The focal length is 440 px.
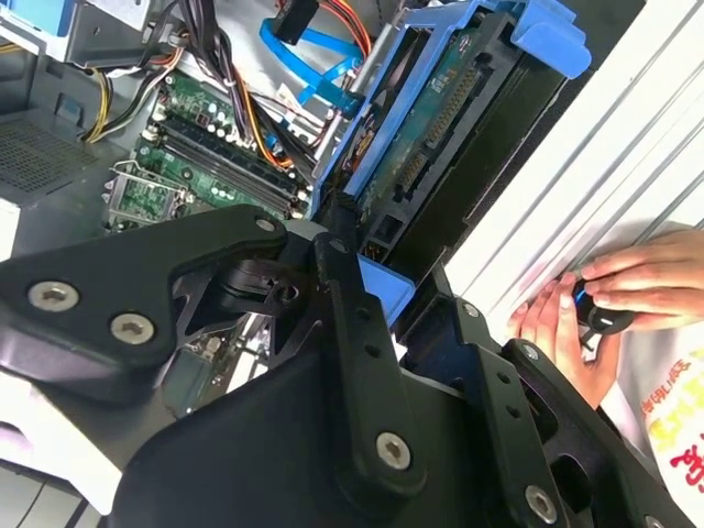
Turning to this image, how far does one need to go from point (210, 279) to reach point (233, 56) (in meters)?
0.349

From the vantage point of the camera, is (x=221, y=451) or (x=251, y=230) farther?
(x=251, y=230)

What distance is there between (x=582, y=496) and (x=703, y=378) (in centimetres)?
60.1

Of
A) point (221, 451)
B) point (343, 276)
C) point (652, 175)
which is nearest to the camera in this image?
point (221, 451)

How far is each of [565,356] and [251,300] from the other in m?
0.419

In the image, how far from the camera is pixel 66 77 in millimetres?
389

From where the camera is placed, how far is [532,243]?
0.456m

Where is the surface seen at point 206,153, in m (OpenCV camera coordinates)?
(-0.131, -0.099, 0.397)

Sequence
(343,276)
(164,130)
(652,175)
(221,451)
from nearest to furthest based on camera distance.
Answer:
1. (221,451)
2. (343,276)
3. (164,130)
4. (652,175)

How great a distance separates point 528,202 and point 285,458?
42.7cm

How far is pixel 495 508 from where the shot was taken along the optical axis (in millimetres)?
66

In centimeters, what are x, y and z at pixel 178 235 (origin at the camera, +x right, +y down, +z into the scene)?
(-3.5, -0.5, 8.9)

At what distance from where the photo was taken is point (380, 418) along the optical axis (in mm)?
67

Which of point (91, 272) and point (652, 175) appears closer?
point (91, 272)

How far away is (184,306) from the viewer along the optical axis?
0.307 feet

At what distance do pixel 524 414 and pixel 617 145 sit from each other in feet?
1.355

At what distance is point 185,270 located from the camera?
0.083m

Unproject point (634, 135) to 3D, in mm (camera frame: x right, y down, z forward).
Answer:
(265, -118, 402)

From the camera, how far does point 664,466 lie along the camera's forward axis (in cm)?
56.0

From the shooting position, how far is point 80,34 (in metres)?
0.243

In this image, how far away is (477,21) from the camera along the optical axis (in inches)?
4.65

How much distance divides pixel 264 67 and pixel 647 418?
649 millimetres

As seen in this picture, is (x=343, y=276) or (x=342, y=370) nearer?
(x=342, y=370)
